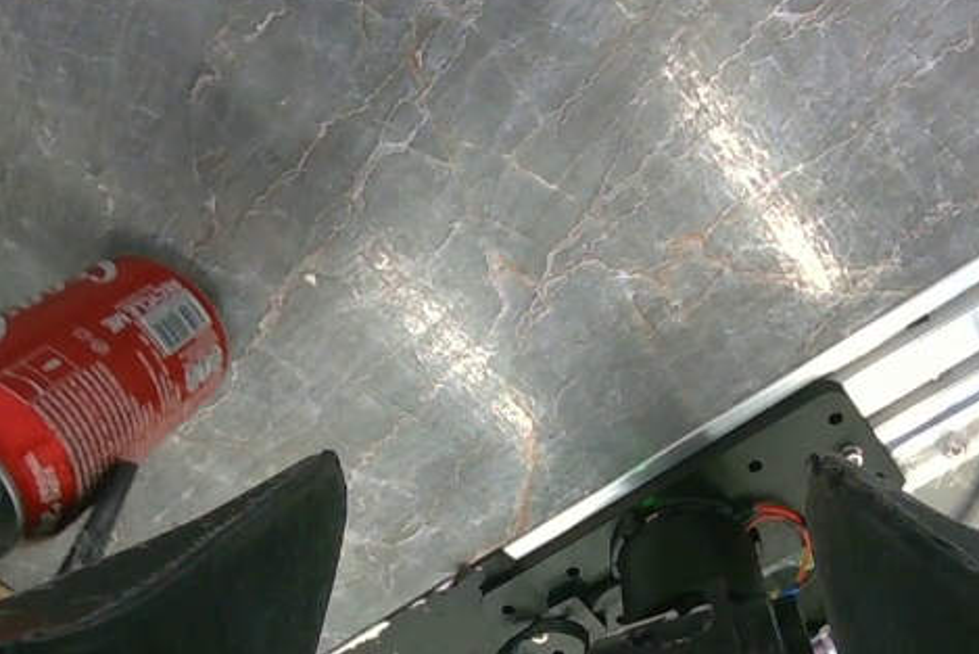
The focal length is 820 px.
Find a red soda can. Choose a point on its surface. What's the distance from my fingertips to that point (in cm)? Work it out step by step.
Where the fingertips would meet: pixel (572, 483), depth ≈ 14.9 cm
Red soda can: pixel (65, 387), depth ≈ 24.0 cm
Ahead = object depth - fingertip depth = 24.0 - 14.9 = 9.1 cm
Right of the fingertips ≈ -15.2 cm
Down from the fingertips ≈ -1.8 cm
Distance = √(ahead² + right² + down²) = √(9.1² + (-15.2)² + (-1.8)²) = 17.8 cm
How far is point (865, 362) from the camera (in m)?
0.347
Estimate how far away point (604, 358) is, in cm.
34.2
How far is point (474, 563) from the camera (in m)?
0.397
